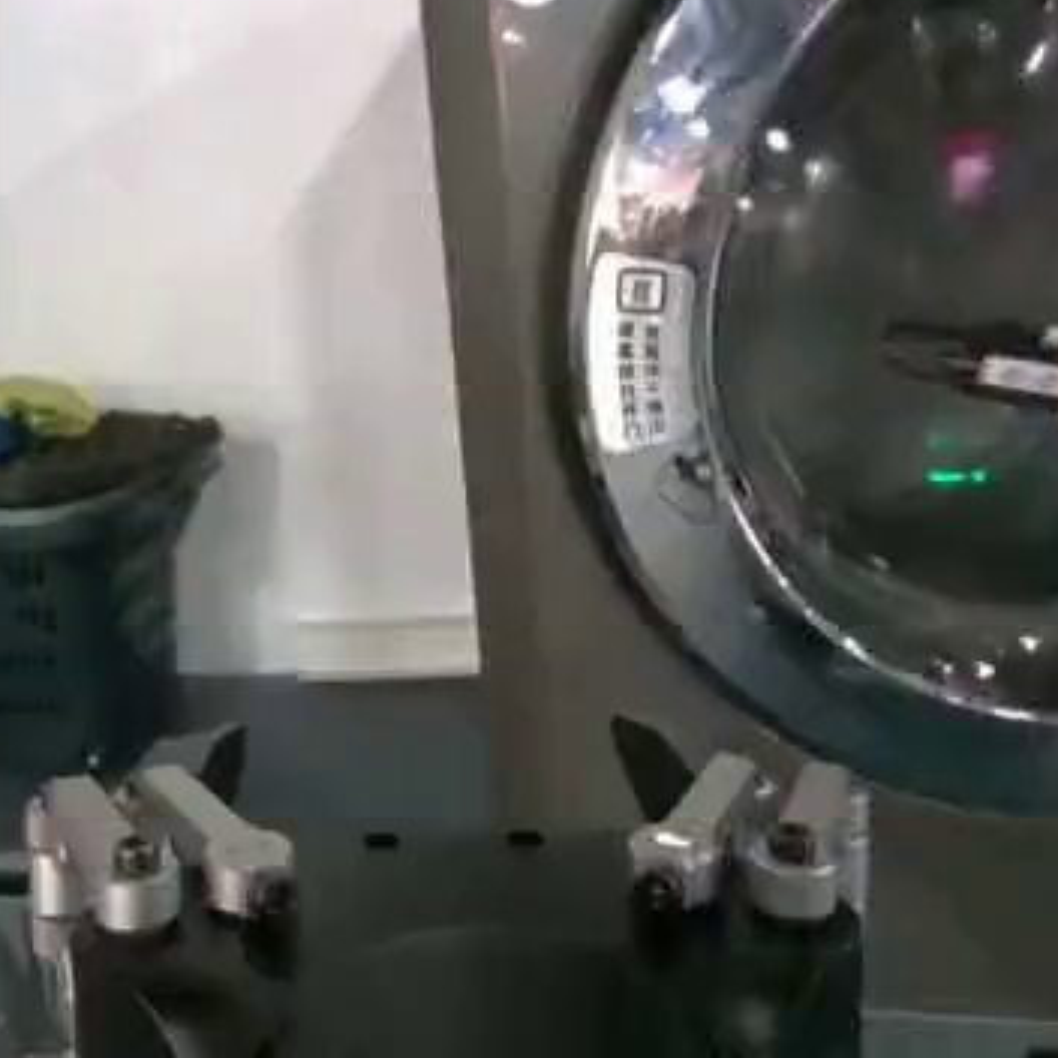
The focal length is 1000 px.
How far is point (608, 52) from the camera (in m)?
0.498
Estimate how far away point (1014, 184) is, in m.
0.535
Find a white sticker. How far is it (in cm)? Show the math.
Pixel: (638, 287)
Endpoints: (640, 259), (640, 446)
Span in the image = 446 − 259 = 187 px
True span ≈ 9.7 cm
Depth = focal length × true span ÷ span in the image = 1000 × 9.7 ÷ 187 = 51.9 cm
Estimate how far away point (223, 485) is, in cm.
139.3
